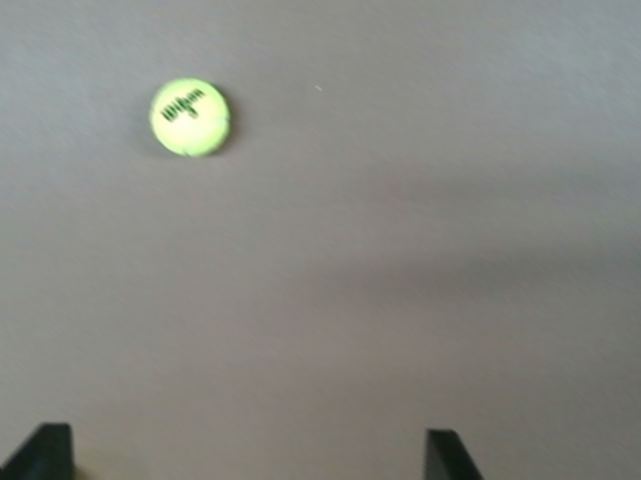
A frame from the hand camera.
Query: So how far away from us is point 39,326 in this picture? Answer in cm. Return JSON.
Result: {"answer_cm": 59.6}
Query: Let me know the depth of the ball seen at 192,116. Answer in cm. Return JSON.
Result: {"answer_cm": 50.8}
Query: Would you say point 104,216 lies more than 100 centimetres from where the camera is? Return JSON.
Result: {"answer": false}
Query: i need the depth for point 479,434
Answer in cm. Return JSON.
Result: {"answer_cm": 65.2}
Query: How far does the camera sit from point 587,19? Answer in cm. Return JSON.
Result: {"answer_cm": 58.0}
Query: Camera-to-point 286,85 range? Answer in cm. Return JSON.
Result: {"answer_cm": 57.0}
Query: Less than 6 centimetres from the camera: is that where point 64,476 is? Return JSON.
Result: {"answer": false}
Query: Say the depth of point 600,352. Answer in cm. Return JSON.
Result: {"answer_cm": 64.5}
